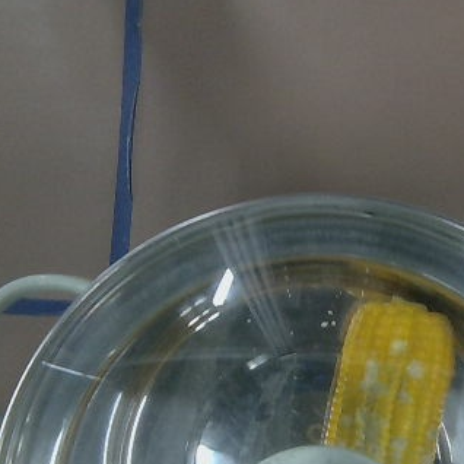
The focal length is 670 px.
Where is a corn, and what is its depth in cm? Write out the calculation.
Pixel: (396, 368)
Endpoints: (334, 387), (443, 410)
Size in the image = √((443 - 334)² + (410 - 387)²) = 111 px
True size ≈ 4.9 cm
Depth = focal length × true size / size in the image = 670 × 4.9 / 111 = 29.6 cm
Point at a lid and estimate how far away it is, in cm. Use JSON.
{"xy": [188, 372], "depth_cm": 32.0}
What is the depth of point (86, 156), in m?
0.382
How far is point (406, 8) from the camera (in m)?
0.387
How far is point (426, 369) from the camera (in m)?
0.287
